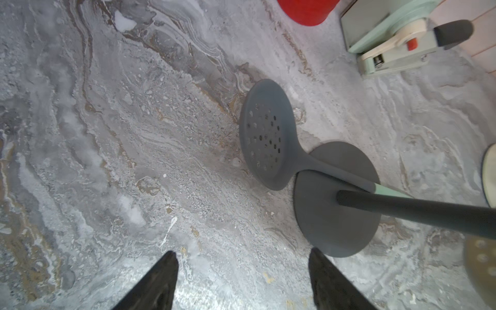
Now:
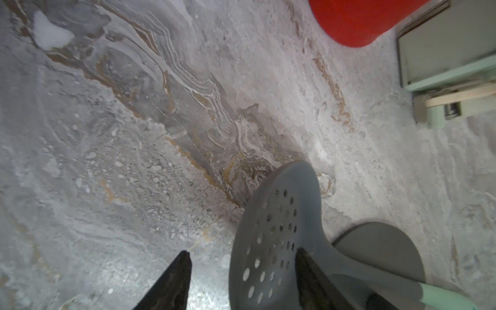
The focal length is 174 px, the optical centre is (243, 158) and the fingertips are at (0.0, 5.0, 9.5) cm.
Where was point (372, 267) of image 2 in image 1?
[338, 170]
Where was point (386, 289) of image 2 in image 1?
[350, 186]
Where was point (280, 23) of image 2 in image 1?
[258, 12]
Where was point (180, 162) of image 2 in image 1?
[202, 97]
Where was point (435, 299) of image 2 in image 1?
[384, 192]
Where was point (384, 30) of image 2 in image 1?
[328, 13]
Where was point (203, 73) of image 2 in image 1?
[212, 44]
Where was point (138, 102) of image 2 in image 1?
[174, 61]
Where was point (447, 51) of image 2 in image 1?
[365, 20]
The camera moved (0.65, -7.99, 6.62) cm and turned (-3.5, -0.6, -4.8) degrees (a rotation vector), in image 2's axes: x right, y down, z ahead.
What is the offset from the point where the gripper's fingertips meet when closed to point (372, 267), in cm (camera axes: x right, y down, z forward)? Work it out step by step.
In image 1: (338, 170)
Lens distortion: small
Corrected for the turn = (338, 170) rotated by (3.5, 0.6, 4.8) degrees = (339, 167)
Parallax in y = 167 − 267 = -100 px
Pixels from centre = 167 − 158 = 9 px
Depth = (focal length × move down − pixels from centre × move ahead) ÷ parallax = (174 × (-7.99) − 9 × 6.62) ÷ (-100) = (-1390.26 − 59.58) ÷ (-100) = -1449.84 ÷ (-100) = 14.5 cm
Right of the camera ≈ 10.8 cm
Down from the camera ≈ 8.5 cm
From the fingertips = (right, down, depth) − fingertips = (10.8, 8.5, 14.5) − (0.0, 5.0, 9.5) = (10.8, 3.5, 5.0) cm
Is that point where the fingertips would close? no
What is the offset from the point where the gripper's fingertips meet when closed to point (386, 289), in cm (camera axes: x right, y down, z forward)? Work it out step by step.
In image 1: (350, 186)
Lens distortion: small
Corrected for the turn = (350, 186) rotated by (3.5, 0.6, 4.8) degrees = (349, 184)
Parallax in y = 184 − 289 = -105 px
Pixels from centre = 184 − 158 = 26 px
Depth = (focal length × move down − pixels from centre × move ahead) ÷ parallax = (174 × (-7.99) − 26 × 6.62) ÷ (-105) = (-1390.26 − 172.12) ÷ (-105) = -1562.38 ÷ (-105) = 14.9 cm
Right of the camera ≈ 12.3 cm
Down from the camera ≈ 10.5 cm
From the fingertips = (right, down, depth) − fingertips = (12.3, 10.5, 14.9) − (0.0, 5.0, 9.5) = (12.3, 5.5, 5.4) cm
Is that point where the fingertips would close? no
